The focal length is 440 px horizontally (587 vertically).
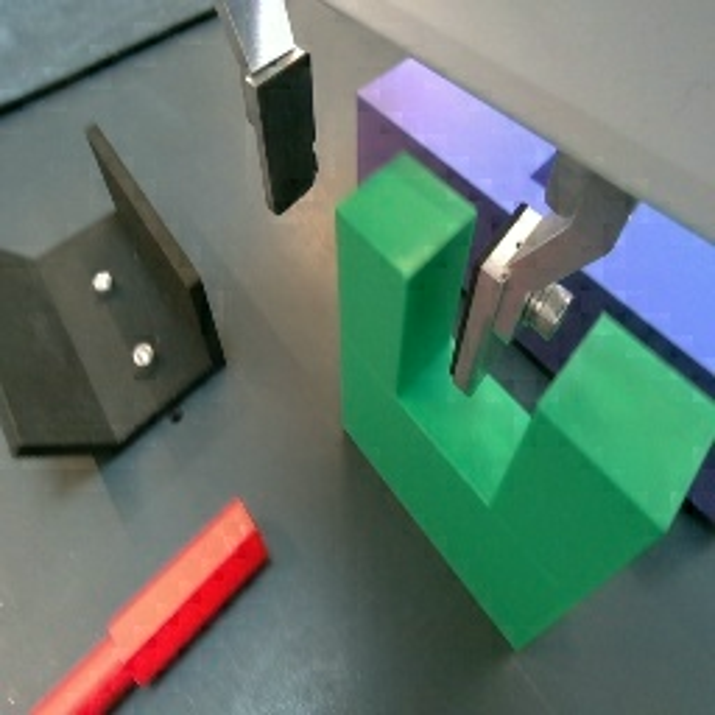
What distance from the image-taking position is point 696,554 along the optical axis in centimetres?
18.0

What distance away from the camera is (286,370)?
0.733 feet

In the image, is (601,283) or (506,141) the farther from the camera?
(506,141)

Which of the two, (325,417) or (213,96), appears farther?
(213,96)

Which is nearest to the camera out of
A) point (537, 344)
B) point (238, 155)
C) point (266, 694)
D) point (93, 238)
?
point (266, 694)

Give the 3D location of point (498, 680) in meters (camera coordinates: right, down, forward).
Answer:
(0.055, 0.090, 0.160)

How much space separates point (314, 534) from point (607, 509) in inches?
4.72

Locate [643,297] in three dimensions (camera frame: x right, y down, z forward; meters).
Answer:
(0.117, -0.018, 0.172)

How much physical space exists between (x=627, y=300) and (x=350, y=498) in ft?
0.422

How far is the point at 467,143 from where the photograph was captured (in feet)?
0.716

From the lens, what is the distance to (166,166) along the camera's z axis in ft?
0.987

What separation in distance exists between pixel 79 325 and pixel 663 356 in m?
0.272

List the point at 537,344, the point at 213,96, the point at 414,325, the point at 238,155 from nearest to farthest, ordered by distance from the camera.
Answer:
the point at 414,325, the point at 537,344, the point at 238,155, the point at 213,96

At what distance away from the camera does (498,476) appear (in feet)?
0.454

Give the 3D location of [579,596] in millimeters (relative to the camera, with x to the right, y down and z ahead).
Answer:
(62, 48, 116)

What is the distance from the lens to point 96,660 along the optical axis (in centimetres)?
14.9

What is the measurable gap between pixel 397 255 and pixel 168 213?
211mm

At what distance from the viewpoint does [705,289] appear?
6.82 inches

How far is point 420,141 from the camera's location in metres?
0.220

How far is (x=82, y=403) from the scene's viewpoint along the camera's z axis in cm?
20.0

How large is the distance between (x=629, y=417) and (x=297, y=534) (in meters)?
0.132

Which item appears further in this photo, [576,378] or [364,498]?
[364,498]

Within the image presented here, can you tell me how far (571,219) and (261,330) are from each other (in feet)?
0.569
